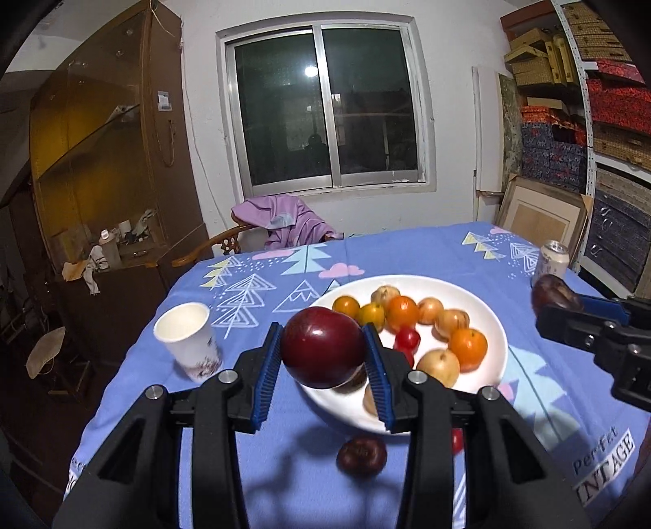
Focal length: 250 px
the white plate at (494, 326) distance from viewpoint ... 25 cm
more remote of the red plum at (324, 353) and the desk at (285, 468) ... The desk
camera range to the surface at (357, 252) ... 54 cm
